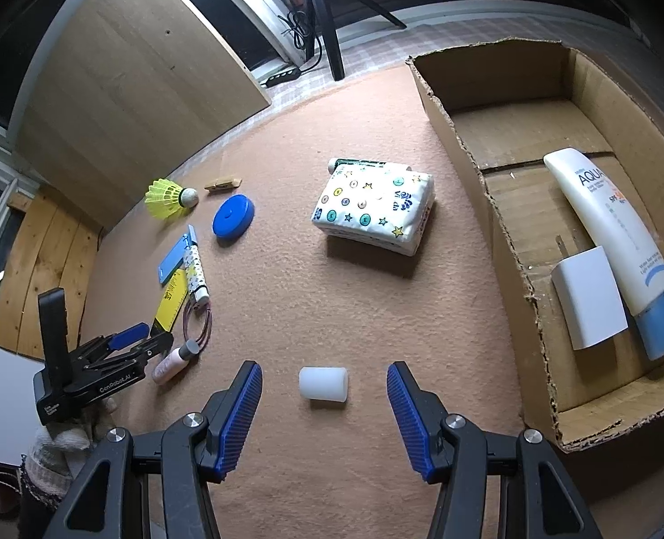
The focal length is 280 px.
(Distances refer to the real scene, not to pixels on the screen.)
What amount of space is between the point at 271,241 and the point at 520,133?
23.6 centimetres

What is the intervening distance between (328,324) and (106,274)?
56.2cm

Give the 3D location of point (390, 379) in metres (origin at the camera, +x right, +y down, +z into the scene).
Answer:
(0.026, 0.047, 0.111)

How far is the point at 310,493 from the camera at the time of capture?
0.144m

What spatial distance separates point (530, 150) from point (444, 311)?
0.479 feet

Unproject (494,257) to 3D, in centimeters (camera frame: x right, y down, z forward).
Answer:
(9.4, -0.9, 14.0)

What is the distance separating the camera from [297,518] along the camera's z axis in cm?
13.8

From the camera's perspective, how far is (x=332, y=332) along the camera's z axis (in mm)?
185

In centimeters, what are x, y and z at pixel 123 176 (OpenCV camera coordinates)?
(-43.2, -20.8, 43.4)

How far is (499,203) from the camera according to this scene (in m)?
0.159

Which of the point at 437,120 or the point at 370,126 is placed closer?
the point at 437,120

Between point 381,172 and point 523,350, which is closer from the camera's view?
point 523,350

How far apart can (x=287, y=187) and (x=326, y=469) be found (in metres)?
0.244

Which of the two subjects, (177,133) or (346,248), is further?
(177,133)

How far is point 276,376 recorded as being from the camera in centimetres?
19.1

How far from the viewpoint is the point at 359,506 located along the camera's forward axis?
12.8cm

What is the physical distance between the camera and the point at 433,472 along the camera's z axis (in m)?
0.056

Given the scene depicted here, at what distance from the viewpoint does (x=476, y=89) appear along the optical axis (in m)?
0.179

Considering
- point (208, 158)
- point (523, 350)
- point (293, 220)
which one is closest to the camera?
point (523, 350)

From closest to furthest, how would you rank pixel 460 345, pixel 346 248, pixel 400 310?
pixel 460 345 < pixel 400 310 < pixel 346 248

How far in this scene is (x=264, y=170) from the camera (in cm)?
29.0

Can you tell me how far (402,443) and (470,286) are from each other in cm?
10.4

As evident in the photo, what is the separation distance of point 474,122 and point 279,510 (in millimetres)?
348
